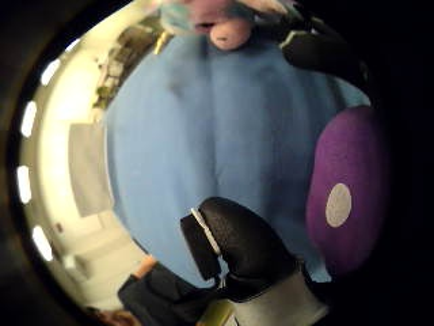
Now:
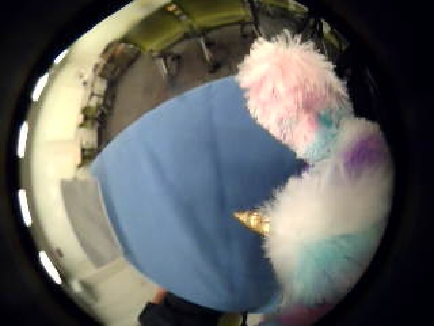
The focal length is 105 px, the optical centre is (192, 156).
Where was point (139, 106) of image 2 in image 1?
hidden
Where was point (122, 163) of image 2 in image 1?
[131, 86]
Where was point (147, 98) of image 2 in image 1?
hidden
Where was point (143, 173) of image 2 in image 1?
[147, 76]
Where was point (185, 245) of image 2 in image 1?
[168, 123]
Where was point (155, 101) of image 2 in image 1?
hidden
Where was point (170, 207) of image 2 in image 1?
[162, 84]
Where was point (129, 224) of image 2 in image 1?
[122, 149]
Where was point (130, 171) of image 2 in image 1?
[136, 85]
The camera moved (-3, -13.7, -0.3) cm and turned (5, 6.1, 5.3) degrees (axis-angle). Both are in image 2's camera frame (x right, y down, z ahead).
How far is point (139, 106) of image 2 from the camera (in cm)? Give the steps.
In image 1: hidden, so can't triangulate
Depth ≈ 129.5 cm
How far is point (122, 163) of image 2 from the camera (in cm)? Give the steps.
In image 1: (131, 86)
Lens distortion: too large to triangulate
Depth ≈ 17.9 cm
